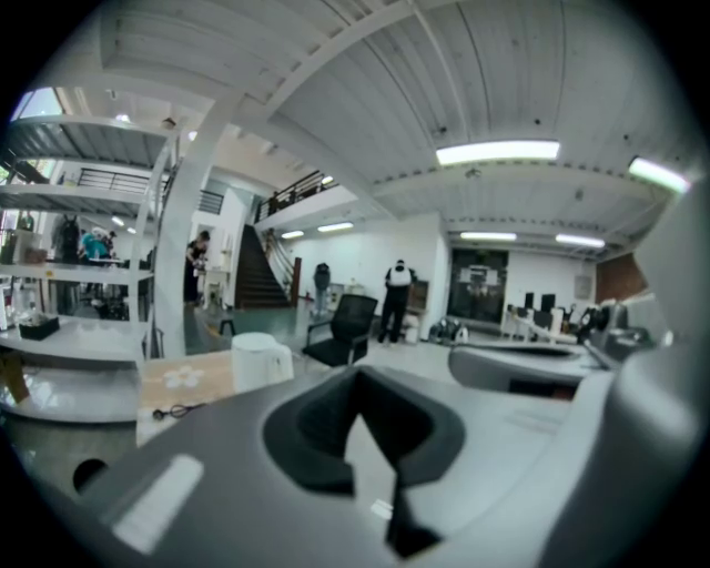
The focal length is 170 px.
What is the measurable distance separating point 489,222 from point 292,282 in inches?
191.64

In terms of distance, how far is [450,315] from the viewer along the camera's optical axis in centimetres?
518.0

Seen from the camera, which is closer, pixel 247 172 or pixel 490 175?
pixel 490 175

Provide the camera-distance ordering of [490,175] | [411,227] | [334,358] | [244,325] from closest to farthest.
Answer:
[334,358], [490,175], [244,325], [411,227]

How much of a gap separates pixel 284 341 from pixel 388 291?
1796 mm

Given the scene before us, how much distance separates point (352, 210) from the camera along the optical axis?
3.791 m

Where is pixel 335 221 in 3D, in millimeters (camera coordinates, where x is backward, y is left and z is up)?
(-4615, 597, 1825)

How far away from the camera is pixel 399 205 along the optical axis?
3283mm

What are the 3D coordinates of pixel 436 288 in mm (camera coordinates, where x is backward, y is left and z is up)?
(-3453, -1749, -93)

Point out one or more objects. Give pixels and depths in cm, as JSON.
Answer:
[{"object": "kettle", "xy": [261, 361], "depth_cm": 40.4}]

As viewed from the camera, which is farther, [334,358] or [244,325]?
[244,325]

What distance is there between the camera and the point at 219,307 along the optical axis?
2678mm

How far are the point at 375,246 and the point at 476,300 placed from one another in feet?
12.390

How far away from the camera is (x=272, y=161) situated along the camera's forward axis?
5.668 metres

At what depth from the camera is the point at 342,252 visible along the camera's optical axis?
4584 millimetres

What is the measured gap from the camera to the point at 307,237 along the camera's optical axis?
5455 mm

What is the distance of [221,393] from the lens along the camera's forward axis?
465mm

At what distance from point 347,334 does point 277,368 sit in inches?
51.76
